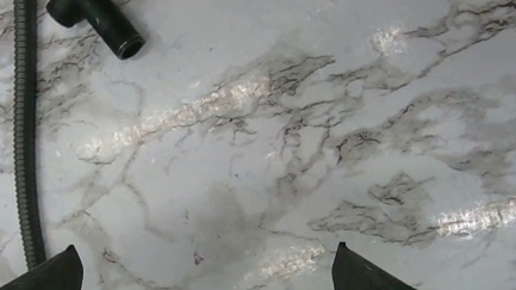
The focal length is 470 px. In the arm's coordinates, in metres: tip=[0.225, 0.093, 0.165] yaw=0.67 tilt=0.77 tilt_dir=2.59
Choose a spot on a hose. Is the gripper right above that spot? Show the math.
Hose: pixel (22, 91)
Spot straight below the gripper: (293, 194)
Error right in the picture ~ -0.188 m
Error up in the picture ~ 0.069 m
Picture right, in the arm's axes = (cos(yaw), sin(yaw)) = (cos(0.67), sin(0.67)) = (0.784, 0.621)
Picture up, in the arm's axes = (-sin(yaw), cos(yaw)) = (-0.621, 0.784)
Move = error right * picture right + error up * picture up = -0.188 * (0.784, 0.621) + 0.069 * (-0.621, 0.784) = (-0.190, -0.063) m
Goal = tip + move = (0.225, 0.093) + (-0.190, -0.063) = (0.035, 0.030) m
Distance to move = sqrt((-0.190)**2 + (-0.063)**2) = 0.200 m
Lined up (within 0.02 m)? 0.200 >= 0.02, so no
